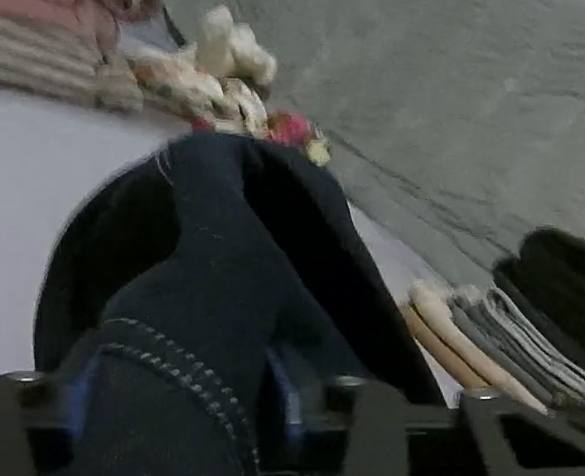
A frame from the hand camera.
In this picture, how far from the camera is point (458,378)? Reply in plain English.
Maybe 74.0 centimetres.
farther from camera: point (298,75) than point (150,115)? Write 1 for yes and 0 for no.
1
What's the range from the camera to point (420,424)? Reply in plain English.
It's about 9.0 centimetres away.
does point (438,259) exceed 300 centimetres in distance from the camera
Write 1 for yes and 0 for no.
0
